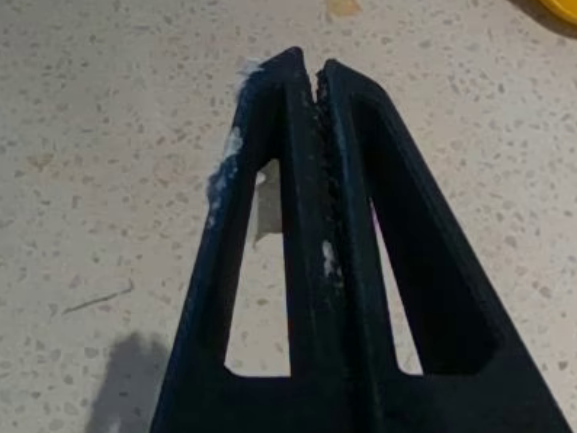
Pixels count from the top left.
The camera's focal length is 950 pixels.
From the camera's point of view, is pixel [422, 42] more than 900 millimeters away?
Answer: No.
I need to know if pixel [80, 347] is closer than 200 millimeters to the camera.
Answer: No.
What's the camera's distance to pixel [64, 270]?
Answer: Maybe 327 millimeters.
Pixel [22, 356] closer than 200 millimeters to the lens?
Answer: No.
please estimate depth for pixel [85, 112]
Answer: I'd say 353 millimeters.
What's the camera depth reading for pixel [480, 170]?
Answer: 352 millimeters or so.
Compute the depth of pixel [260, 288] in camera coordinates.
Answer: Roughly 315 millimeters from the viewpoint.
